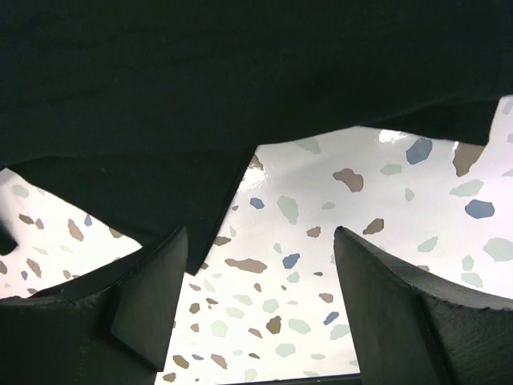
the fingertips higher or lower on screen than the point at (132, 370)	higher
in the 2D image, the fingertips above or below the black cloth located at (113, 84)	below
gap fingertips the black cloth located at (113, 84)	0.134 m
